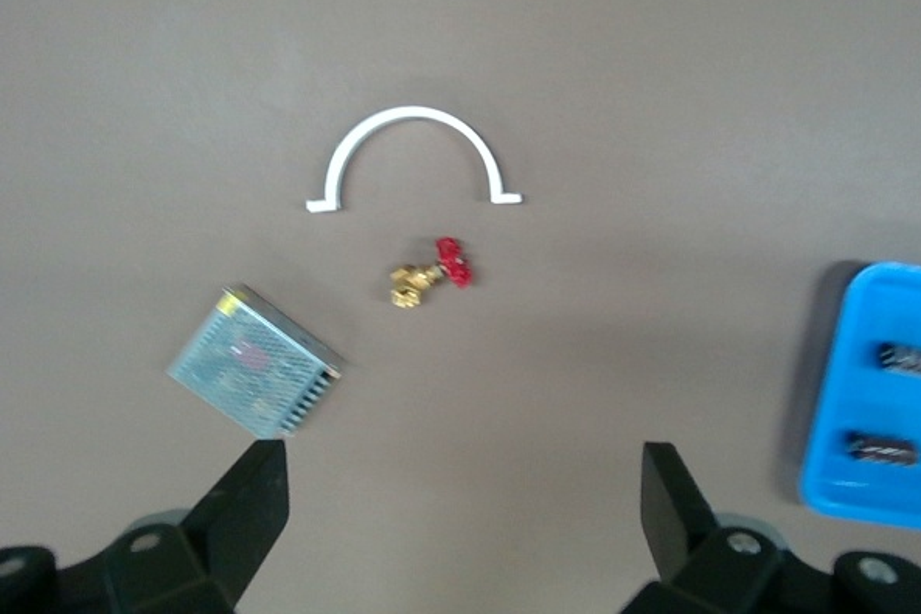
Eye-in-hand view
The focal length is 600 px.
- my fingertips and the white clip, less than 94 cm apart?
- yes
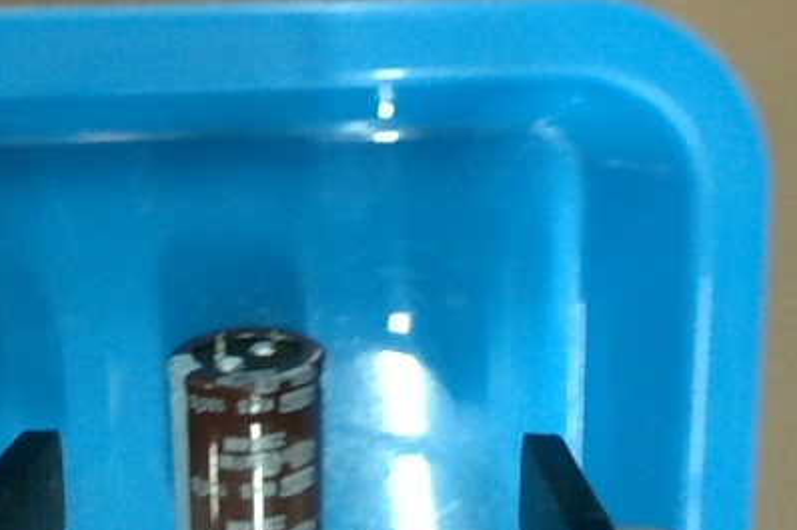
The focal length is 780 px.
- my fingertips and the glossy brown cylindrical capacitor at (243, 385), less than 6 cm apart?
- yes
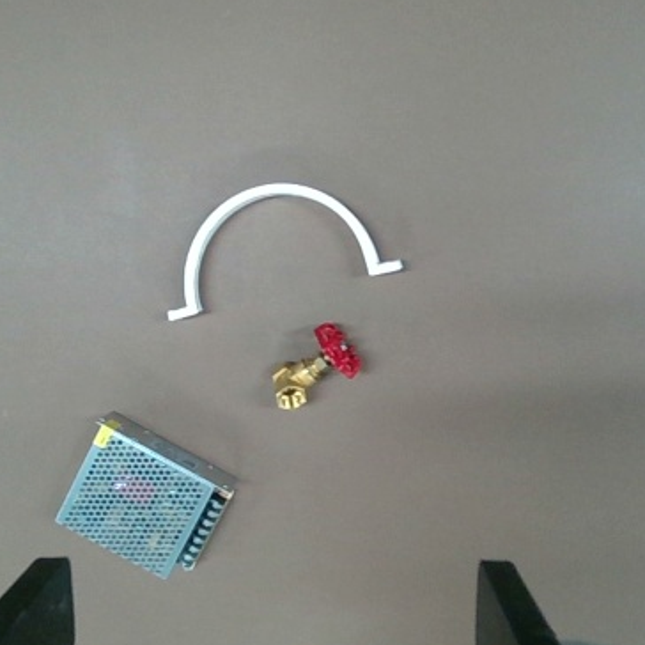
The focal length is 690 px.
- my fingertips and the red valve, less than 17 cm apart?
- no
